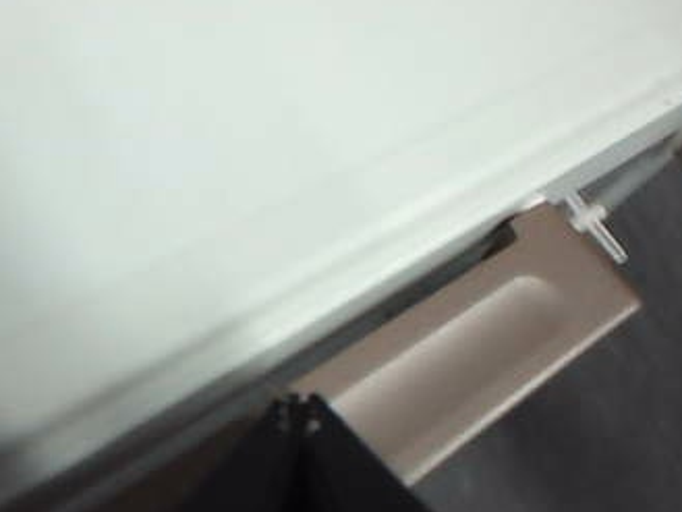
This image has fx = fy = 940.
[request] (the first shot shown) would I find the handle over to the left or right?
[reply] right
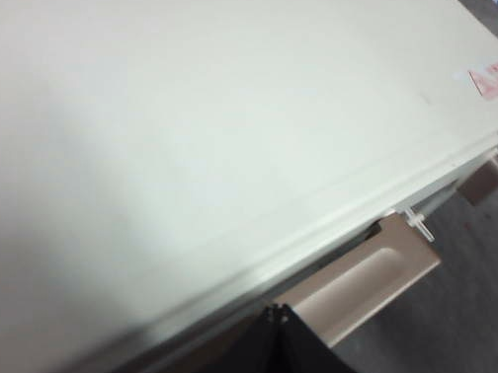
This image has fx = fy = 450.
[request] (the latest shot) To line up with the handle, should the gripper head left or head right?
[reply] right
